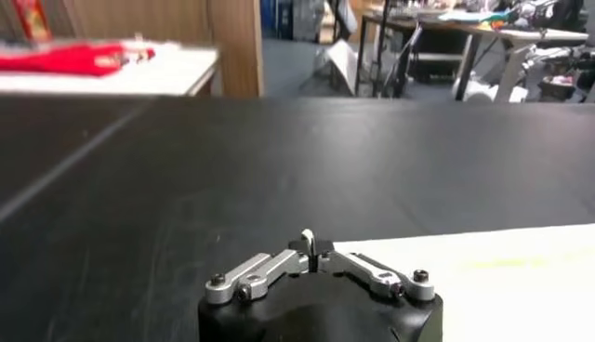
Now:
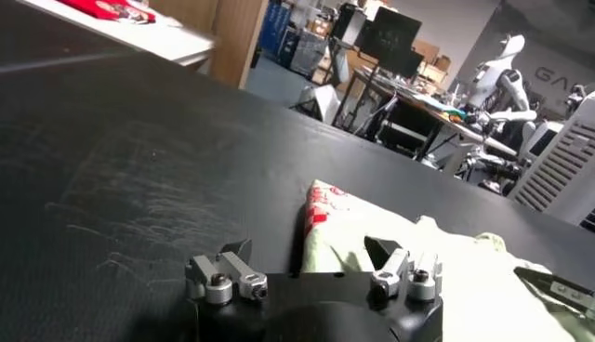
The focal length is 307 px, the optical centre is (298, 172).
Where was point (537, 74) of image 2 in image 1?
out of view
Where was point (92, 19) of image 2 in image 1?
[97, 82]
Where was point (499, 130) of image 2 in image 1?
[548, 14]
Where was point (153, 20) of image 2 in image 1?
[153, 54]
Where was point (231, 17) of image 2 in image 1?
[224, 15]
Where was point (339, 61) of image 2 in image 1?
[343, 12]
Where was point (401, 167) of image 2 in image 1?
[482, 119]
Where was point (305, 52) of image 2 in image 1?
[303, 16]
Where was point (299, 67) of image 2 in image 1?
[303, 34]
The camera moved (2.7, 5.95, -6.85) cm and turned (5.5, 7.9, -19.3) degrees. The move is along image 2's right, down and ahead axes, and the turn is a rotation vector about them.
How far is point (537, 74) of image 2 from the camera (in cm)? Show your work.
Same point in image 1: out of view, so can't triangulate
Depth by eye ≈ 734.0 cm
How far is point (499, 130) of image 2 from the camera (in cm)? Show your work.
Same point in image 1: (548, 14)
Lens distortion: small
With the camera's turn undone = (548, 14) rotated by (-5.5, -7.9, 19.3) degrees = (507, 135)
Disparity in x = 507 - 499 = 8 px, too small to triangulate
Depth by eye ≈ 252.9 cm
